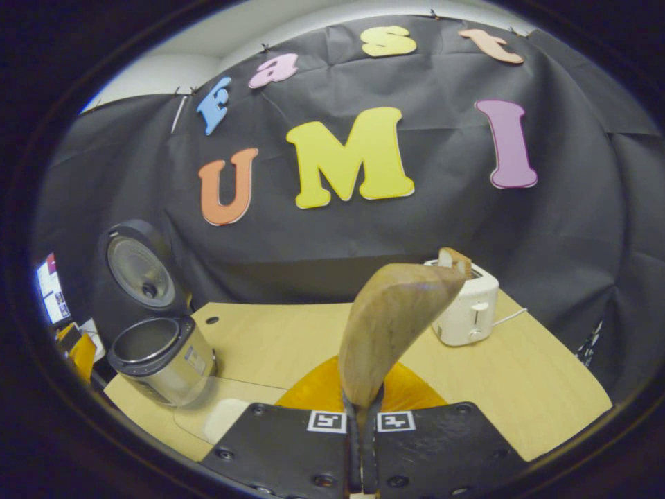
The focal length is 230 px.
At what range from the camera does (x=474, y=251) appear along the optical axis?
54.7 cm

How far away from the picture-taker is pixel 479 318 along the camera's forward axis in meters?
0.347

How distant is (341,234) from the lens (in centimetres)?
65.6

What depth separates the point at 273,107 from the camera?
67.6 centimetres

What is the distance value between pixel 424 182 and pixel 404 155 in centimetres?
10.0

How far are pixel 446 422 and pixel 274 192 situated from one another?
30.35 inches

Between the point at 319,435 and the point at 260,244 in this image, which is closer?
the point at 319,435

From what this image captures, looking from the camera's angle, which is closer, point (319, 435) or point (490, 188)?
point (319, 435)

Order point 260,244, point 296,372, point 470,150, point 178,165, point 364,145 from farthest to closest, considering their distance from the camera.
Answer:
1. point 178,165
2. point 260,244
3. point 364,145
4. point 470,150
5. point 296,372

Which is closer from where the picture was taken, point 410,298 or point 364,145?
point 410,298

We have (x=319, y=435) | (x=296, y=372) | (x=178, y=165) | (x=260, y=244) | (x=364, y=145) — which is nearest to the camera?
(x=319, y=435)

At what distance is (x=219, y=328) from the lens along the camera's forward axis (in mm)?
658

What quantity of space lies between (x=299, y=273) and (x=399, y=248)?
329 mm

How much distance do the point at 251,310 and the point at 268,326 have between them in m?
0.178

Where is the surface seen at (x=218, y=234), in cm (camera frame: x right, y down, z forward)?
(-45.7, -7.7, 83.6)

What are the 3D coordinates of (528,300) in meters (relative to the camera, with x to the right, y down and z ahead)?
(0.607, 0.166, 0.502)

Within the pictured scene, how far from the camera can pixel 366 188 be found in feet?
1.973

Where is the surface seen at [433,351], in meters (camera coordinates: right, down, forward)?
(0.204, 0.234, 0.392)

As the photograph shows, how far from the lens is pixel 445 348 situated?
391 millimetres

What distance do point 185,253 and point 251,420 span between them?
3.692ft

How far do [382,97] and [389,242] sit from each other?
50.6cm

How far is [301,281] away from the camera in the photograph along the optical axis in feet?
2.436

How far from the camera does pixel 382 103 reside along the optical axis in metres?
0.533
